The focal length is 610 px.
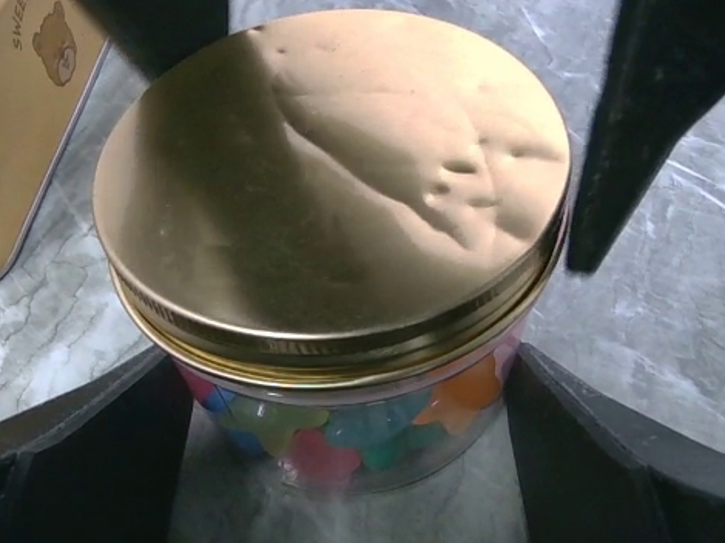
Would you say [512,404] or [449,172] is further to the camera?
[512,404]

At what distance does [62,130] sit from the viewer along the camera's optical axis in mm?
205

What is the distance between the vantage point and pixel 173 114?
108mm

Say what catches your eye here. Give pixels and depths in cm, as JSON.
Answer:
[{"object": "gold screw lid", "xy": [335, 172], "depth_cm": 9.7}, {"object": "squat round jar", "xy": [333, 428], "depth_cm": 10.1}]

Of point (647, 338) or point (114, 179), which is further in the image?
point (647, 338)

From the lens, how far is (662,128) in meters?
0.07

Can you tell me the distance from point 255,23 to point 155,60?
13.7 cm

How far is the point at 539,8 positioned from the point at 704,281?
0.14m

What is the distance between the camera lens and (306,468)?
0.397 ft

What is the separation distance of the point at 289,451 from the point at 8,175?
12.3 centimetres

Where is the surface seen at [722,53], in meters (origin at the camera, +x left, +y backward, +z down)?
(-0.033, -0.055, -0.020)

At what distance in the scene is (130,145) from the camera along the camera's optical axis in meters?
0.10

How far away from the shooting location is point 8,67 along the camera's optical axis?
0.572ft

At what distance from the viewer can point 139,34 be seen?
0.12 metres

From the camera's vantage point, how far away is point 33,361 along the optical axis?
6.15 inches

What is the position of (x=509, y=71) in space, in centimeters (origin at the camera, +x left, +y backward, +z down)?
(-2.7, -11.2, -3.7)

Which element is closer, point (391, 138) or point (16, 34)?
point (391, 138)

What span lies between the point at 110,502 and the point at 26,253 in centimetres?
10.5
